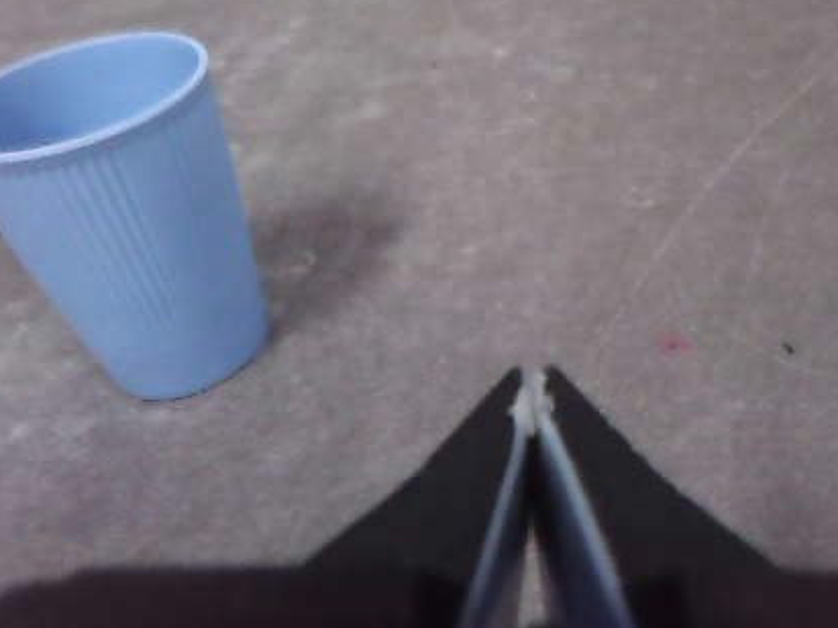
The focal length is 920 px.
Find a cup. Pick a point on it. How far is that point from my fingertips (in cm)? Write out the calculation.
Where the fingertips would meet: pixel (533, 390), depth ≈ 13.4 cm
Cup: pixel (90, 145), depth ≈ 24.1 cm
Forward = object depth − fingertip depth = 24.1 − 13.4 = 10.7 cm
Right of the fingertips ≈ -11.6 cm
Down from the fingertips ≈ -4.4 cm
Straight-line distance = √(forward² + right² + down²) = √(10.7² + (-11.6)² + (-4.4)²) = 16.4 cm
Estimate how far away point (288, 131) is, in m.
0.476
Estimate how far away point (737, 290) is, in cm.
32.4
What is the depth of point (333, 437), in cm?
29.4
